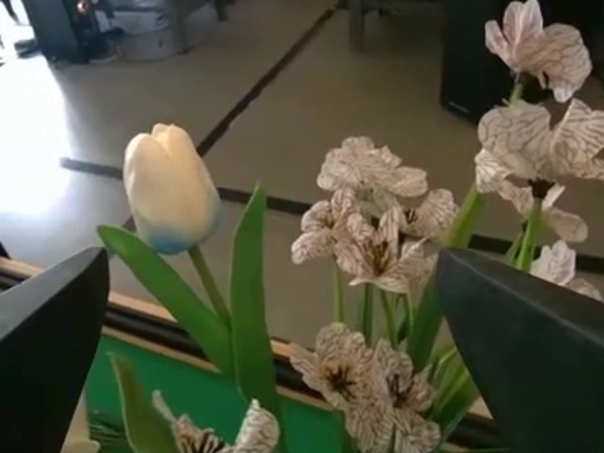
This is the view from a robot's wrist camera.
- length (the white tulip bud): 4.4 cm.
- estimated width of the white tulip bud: 3.0 cm.
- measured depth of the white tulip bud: 17.3 cm.
